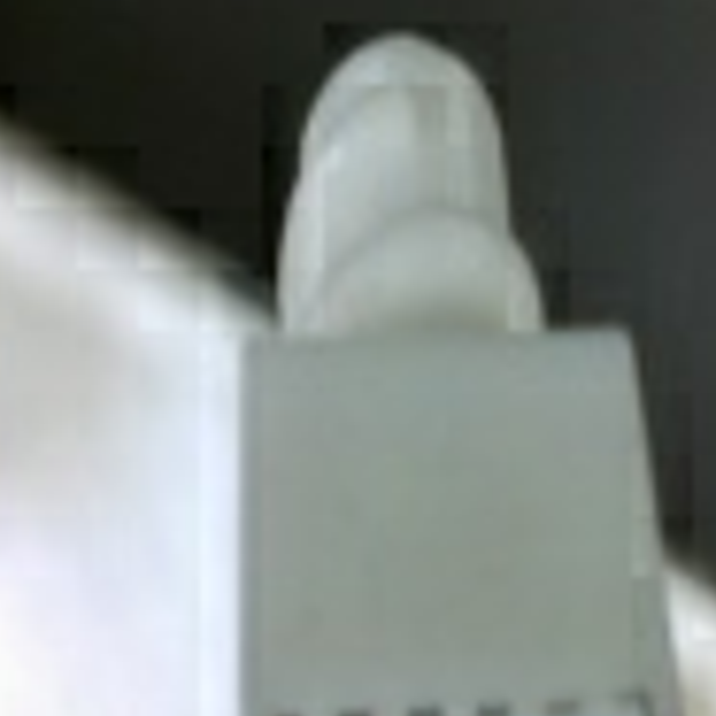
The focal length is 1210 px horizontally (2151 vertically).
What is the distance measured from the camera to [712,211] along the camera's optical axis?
0.209m

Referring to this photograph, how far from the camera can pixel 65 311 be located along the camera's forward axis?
0.603 ft

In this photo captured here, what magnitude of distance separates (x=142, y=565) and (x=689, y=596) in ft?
0.275

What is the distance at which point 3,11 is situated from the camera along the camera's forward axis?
0.587ft

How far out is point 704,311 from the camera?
21.0 centimetres

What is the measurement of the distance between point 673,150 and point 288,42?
6.7 centimetres

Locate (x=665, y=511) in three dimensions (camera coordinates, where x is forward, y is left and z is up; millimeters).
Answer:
(213, -54, -15)

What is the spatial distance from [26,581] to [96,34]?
4.8 cm

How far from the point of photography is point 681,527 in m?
0.214

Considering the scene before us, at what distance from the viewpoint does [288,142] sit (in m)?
0.190

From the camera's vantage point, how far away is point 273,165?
0.190 meters

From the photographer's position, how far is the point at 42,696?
188 mm

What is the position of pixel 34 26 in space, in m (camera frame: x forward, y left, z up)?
(0.180, 0.047, 0.027)

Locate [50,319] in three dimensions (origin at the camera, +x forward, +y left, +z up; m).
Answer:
(0.183, 0.046, 0.003)

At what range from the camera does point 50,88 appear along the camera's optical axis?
0.181 m
